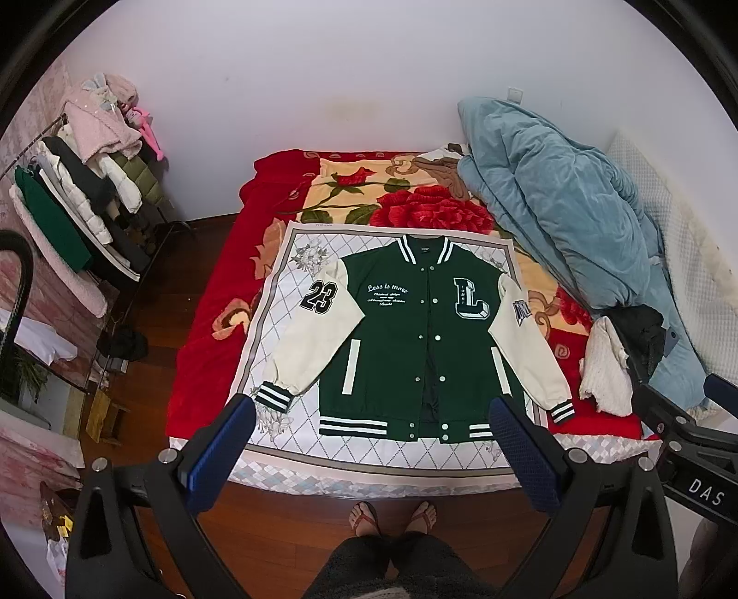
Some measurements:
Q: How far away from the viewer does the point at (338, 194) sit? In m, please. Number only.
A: 0.589
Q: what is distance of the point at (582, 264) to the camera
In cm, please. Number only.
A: 35.9
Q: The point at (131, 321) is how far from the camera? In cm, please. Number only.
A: 124.3
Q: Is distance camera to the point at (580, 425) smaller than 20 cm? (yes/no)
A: no
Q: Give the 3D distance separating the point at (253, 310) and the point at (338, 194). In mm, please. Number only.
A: 329
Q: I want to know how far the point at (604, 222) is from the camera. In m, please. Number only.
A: 0.315
